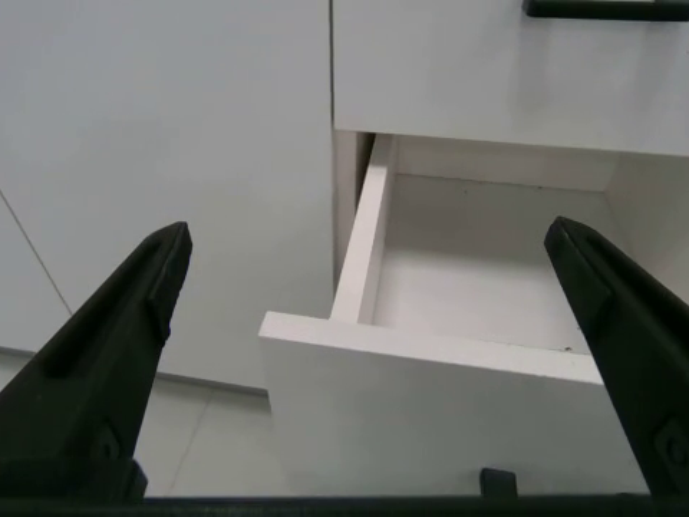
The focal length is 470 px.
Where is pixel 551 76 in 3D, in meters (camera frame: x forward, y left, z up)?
(0.347, -0.151, 0.132)

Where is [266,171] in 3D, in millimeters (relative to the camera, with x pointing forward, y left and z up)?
(433, 72, 79)

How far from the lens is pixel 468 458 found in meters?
0.28

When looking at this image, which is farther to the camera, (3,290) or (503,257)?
(3,290)

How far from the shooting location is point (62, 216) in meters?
0.51

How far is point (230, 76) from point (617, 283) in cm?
35.3

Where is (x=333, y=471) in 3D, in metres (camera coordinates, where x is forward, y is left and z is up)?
(0.323, 0.008, -0.148)

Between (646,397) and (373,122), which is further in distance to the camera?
(373,122)

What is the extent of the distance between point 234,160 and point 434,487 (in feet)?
1.03

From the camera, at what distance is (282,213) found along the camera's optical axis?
0.46 meters

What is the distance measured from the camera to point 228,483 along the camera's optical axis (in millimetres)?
636

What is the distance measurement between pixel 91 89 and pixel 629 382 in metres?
0.45

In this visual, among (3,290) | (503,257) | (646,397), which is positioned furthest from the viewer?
(3,290)

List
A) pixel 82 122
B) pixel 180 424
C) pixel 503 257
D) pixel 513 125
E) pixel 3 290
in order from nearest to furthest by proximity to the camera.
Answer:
pixel 513 125 → pixel 82 122 → pixel 503 257 → pixel 3 290 → pixel 180 424

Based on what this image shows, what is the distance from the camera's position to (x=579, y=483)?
283 millimetres

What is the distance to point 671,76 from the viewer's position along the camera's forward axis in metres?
0.34

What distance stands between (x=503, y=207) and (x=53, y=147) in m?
0.50

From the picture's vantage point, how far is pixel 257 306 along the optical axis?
55.0 cm

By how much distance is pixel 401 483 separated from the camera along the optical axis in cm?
31.8

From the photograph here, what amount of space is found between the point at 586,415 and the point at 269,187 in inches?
12.47

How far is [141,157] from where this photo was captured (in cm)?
44.5

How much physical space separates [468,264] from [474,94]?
0.671 feet

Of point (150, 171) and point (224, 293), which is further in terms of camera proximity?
point (224, 293)
